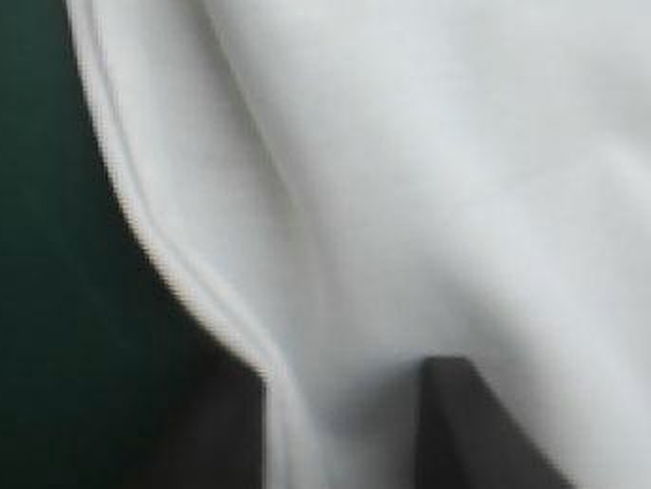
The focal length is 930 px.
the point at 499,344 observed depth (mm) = 121
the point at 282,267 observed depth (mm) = 116
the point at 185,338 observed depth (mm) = 116
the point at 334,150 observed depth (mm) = 113
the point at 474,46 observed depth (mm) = 119
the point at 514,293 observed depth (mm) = 120
